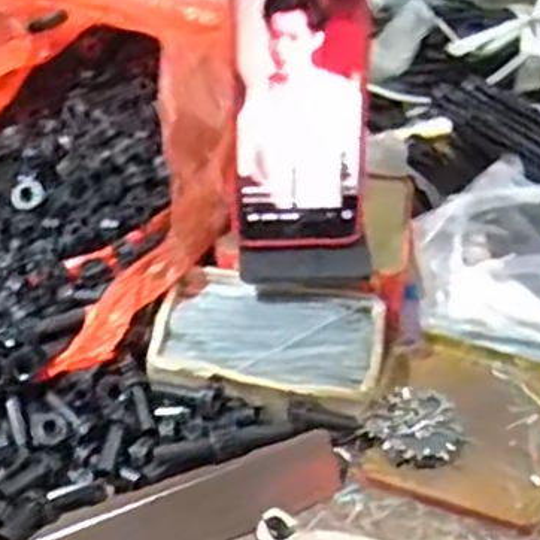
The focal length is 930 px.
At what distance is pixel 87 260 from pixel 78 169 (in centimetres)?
6.6

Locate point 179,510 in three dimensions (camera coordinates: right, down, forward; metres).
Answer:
(-0.048, 0.128, 0.491)

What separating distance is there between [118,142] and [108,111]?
0.133ft

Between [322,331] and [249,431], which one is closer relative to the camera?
[249,431]

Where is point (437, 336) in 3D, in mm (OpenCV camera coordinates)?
(104, 42, 596)

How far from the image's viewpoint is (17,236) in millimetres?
571

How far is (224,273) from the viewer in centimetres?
57.6

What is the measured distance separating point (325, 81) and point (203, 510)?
0.819 ft

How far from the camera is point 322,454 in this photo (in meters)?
0.51

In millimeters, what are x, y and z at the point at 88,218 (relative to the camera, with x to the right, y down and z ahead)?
(-112, -32, 570)

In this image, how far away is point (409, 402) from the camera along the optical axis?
0.54 metres

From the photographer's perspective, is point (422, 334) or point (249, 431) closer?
point (249, 431)

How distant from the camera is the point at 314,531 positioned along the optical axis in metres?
0.47

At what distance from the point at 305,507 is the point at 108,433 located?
0.11 meters

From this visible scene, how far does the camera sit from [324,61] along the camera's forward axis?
0.54 m

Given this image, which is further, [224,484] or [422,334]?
[422,334]

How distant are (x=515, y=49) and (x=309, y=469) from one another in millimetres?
440

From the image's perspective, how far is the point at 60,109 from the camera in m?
0.67

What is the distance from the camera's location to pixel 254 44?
53.1 centimetres

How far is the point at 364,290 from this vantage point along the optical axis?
576 mm

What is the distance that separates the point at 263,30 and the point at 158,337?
18.4 cm
